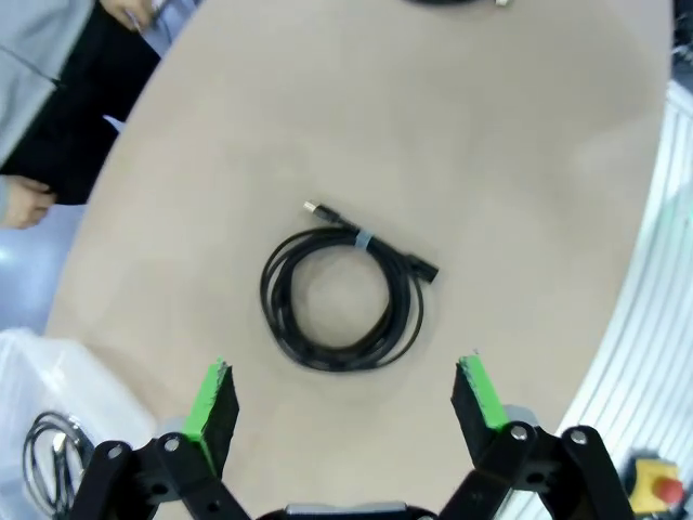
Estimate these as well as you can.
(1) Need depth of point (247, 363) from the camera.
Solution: 0.376 m.
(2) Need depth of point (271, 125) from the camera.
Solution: 0.392 m.
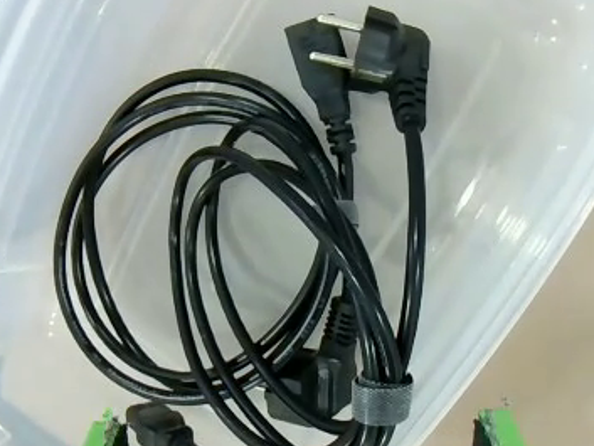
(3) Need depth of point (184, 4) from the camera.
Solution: 0.285 m.
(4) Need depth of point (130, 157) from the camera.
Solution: 0.307 m.
